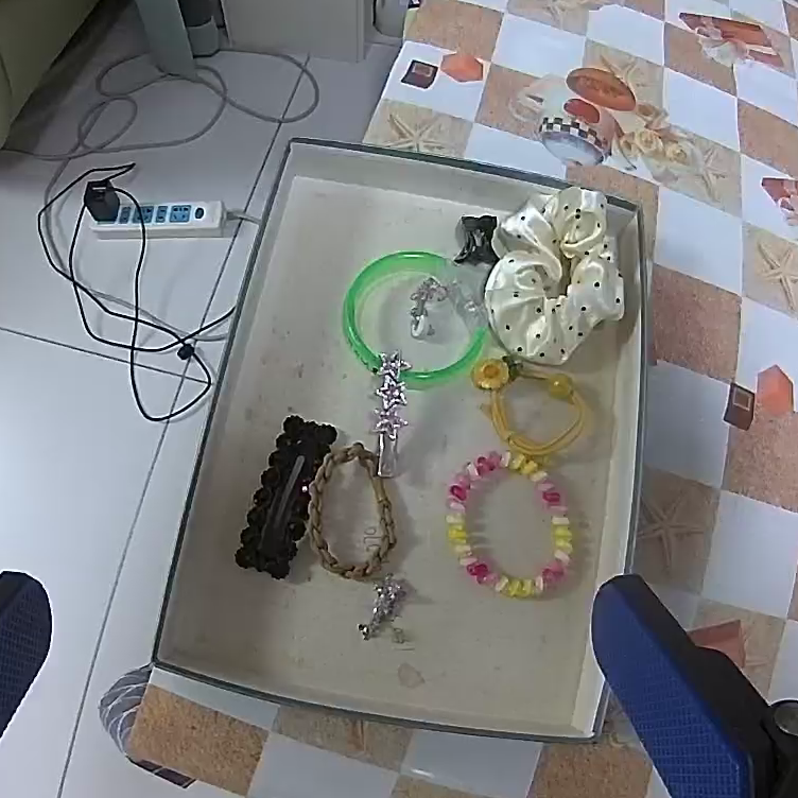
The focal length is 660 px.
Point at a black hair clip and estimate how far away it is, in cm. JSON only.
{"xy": [274, 528], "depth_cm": 31.0}
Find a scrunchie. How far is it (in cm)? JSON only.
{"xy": [552, 290], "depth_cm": 34.3}
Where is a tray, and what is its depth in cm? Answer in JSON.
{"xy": [481, 663], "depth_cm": 29.2}
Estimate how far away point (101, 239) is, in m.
1.033
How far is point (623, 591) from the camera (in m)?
0.099
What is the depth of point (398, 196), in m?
0.378
